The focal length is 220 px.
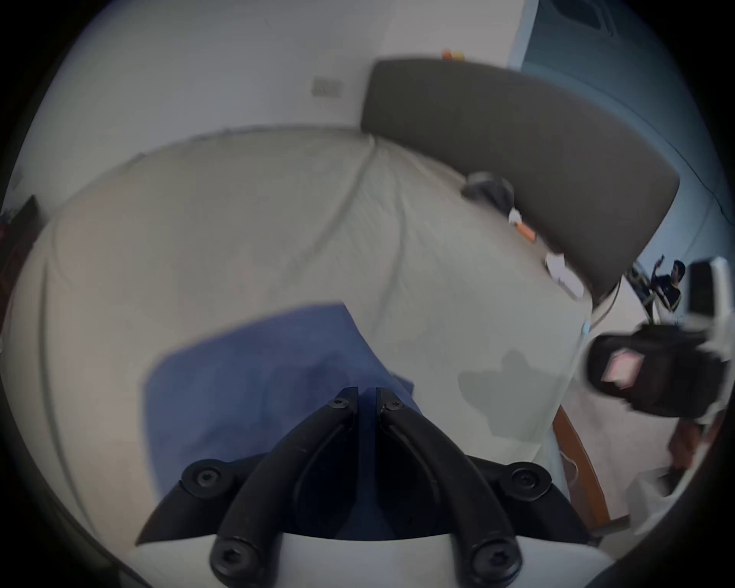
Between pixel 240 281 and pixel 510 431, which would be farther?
pixel 240 281

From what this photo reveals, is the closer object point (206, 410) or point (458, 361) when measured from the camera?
point (206, 410)

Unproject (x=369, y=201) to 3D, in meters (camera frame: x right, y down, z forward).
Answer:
(0.004, -0.173, 0.382)

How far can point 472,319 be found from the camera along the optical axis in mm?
246

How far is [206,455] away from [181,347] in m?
0.107

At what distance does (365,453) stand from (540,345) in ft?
0.957

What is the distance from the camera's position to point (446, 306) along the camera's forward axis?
9.88 inches

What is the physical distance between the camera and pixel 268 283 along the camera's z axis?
224mm

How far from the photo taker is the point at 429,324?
0.752 ft

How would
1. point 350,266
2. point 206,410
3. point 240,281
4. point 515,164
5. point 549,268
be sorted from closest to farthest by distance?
point 206,410 < point 240,281 < point 350,266 < point 549,268 < point 515,164

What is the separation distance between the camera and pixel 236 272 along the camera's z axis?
225 millimetres

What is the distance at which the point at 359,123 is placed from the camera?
108.8 cm

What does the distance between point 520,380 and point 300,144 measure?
32.72 inches

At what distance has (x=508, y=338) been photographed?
0.237 metres

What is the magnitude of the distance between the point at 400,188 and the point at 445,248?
0.215 m

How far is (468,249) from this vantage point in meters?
0.344

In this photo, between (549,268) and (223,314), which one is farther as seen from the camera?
(549,268)

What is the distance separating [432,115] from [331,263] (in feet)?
2.808

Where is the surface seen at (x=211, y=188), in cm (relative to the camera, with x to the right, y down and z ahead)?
(-33.3, -22.7, 34.8)

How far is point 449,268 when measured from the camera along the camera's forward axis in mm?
299

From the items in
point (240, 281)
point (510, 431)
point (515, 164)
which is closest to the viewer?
point (510, 431)

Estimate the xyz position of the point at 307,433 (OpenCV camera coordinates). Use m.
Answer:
(-0.021, 0.047, 0.063)

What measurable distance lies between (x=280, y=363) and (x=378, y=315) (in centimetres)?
11.1
